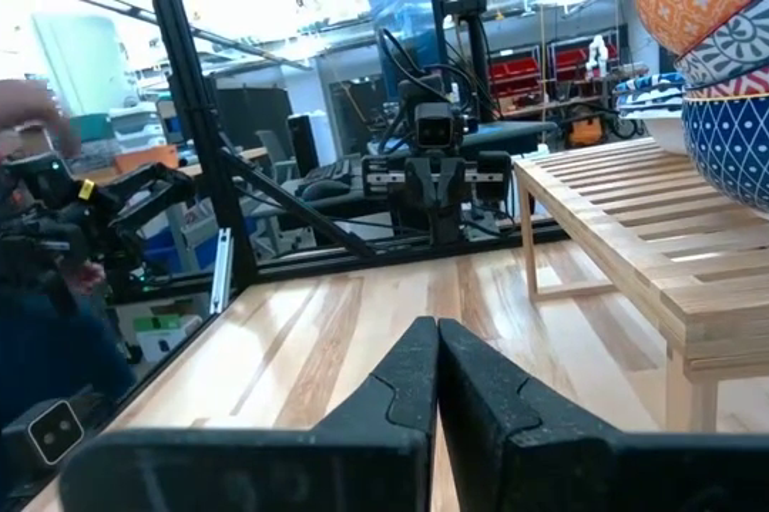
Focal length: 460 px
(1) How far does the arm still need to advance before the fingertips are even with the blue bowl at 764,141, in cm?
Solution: About 10.7 cm, forward only.
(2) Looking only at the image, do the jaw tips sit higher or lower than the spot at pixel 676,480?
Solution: The jaw tips are higher in the image.
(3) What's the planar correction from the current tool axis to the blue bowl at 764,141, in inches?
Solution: Move the gripper 5.8 in right and 1.3 in up.
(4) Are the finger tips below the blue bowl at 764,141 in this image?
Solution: Yes.
